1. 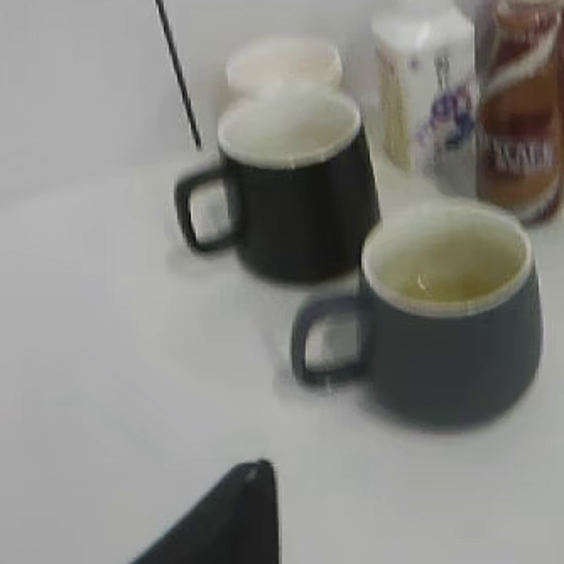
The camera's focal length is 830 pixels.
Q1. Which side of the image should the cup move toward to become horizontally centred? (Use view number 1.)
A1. Left

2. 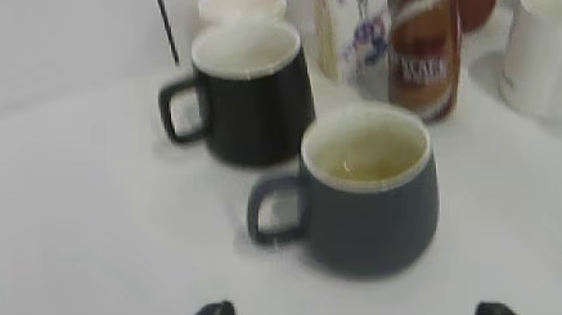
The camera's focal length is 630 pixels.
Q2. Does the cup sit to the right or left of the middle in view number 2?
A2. Right

